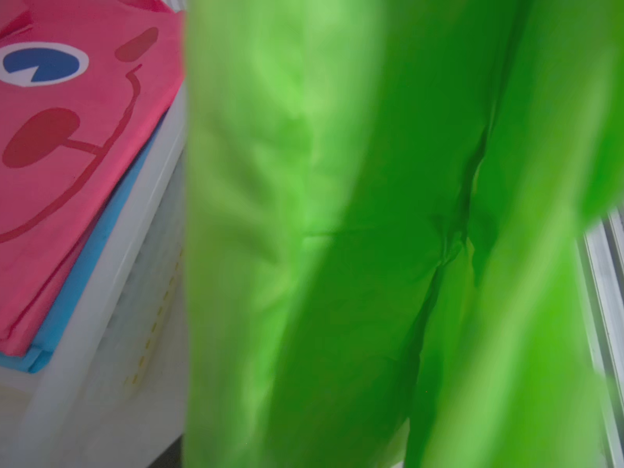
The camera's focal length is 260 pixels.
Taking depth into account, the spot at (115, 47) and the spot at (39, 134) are 6.8 cm apart.
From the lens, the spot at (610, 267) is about 21.6 cm away.
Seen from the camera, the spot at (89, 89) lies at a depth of 15.3 cm.
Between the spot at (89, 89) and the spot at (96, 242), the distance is 8.6 cm.
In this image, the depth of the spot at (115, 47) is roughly 16.7 cm.
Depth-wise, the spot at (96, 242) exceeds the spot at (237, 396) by 5.8 cm.
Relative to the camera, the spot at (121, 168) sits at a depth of 13.5 cm.
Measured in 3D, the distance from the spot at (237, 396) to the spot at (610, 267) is 31.7 cm.
